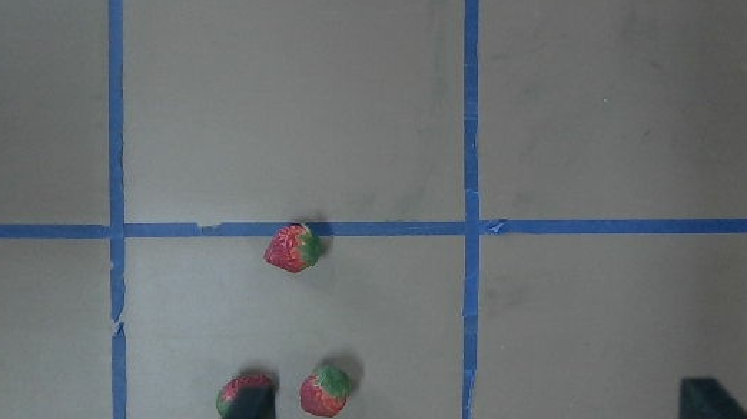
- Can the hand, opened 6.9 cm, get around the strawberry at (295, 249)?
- Yes.
